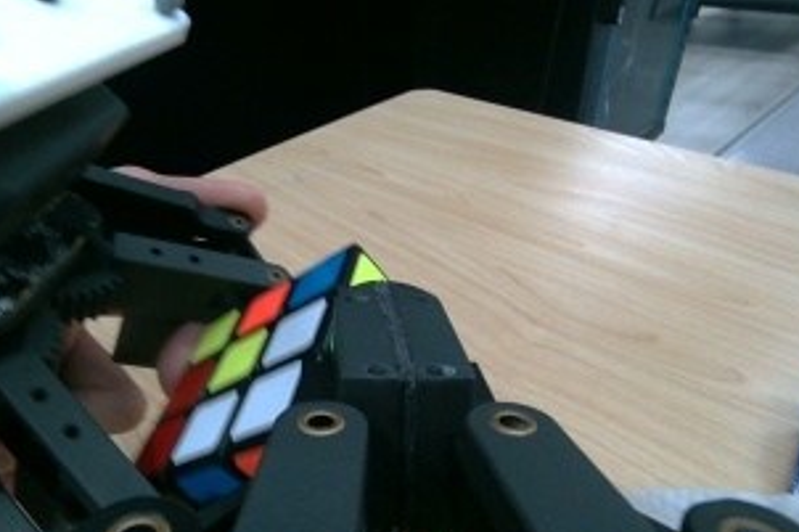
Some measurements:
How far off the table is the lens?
21.5 cm
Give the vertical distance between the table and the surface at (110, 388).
9.0 cm
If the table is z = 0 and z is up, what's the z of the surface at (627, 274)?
0.0 cm
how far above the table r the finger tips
14.1 cm
